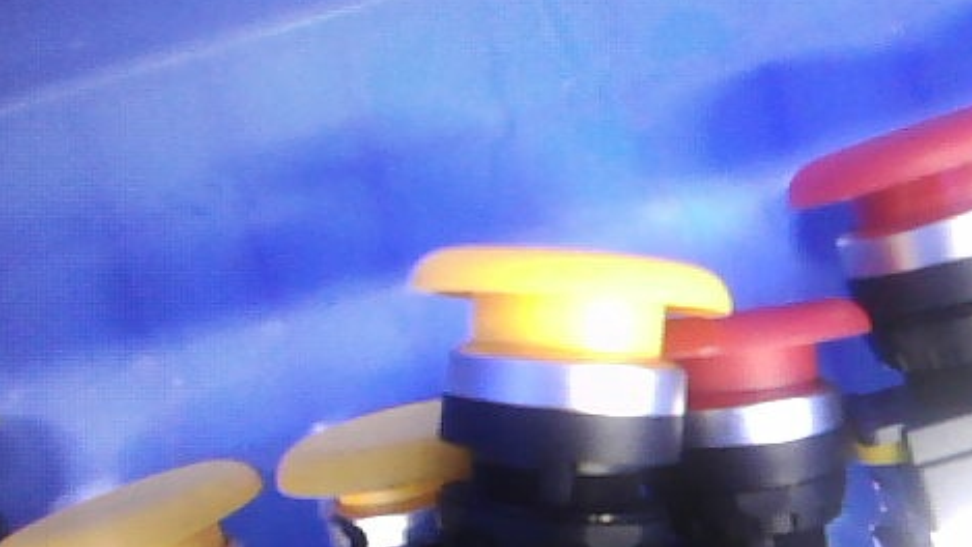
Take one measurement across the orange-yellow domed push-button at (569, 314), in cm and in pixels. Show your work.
True span ~ 1.2 cm
Endpoints: (567, 358), (574, 251)
Span in pixels = sqrt((574 - 567)**2 + (358 - 251)**2) = 107 px
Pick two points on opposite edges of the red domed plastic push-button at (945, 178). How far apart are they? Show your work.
True span ~ 1.3 cm
Endpoints: (926, 122), (957, 213)
Span in pixels = sqrt((957 - 926)**2 + (213 - 122)**2) = 96 px
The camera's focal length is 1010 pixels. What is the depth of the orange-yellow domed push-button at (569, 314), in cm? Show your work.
Depth = focal length * true span / span in pixels = 1010 * 1.2 / 107 = 11.3 cm
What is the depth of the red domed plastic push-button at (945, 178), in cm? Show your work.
Depth = focal length * true span / span in pixels = 1010 * 1.3 / 96 = 13.7 cm
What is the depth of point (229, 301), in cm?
16.8
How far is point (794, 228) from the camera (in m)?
0.165
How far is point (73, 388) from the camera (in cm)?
16.8
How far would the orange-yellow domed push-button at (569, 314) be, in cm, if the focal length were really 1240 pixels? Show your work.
Depth = focal length * true span / span in pixels = 1240 * 1.2 / 107 = 13.9 cm
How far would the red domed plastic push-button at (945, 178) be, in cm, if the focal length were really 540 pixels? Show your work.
Depth = focal length * true span / span in pixels = 540 * 1.3 / 96 = 7.3 cm
